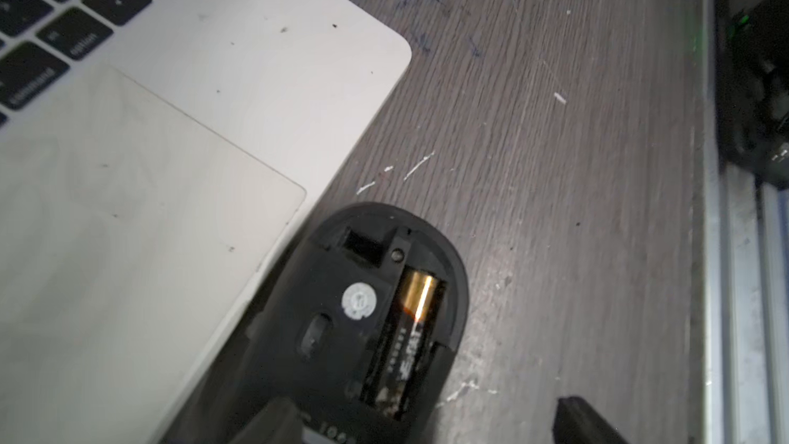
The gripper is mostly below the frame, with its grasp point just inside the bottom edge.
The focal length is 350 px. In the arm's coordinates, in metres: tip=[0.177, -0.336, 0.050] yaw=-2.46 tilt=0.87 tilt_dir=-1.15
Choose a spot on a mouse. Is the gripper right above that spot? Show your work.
Mouse: at (370, 330)
Where the gripper would land: (412, 415)
Gap right in the image ≈ -0.014 m
Gap up in the image ≈ 0.021 m
Image right, in the arm's axes = (cos(yaw), sin(yaw)) = (cos(-2.46), sin(-2.46)) = (-0.777, -0.630)
Image up, in the arm's axes = (-sin(yaw), cos(yaw)) = (0.630, -0.777)
Move = gap right × image right + gap up × image up = -0.014 × (-0.777, -0.630) + 0.021 × (0.630, -0.777) = (0.024, -0.007) m
New position = tip + move = (0.177, -0.336) + (0.024, -0.007) = (0.201, -0.343) m
Length of the move = √(0.024² + (-0.007)²) = 0.025 m
Lined up (within 0.02 m)? 0.025 ≥ 0.02, so no
